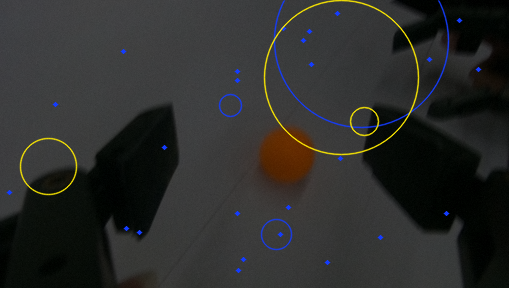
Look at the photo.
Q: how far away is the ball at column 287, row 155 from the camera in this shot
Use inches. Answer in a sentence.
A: I'd say 6.8 in.
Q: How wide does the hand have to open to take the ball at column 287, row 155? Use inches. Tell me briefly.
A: About 1.6 in across.
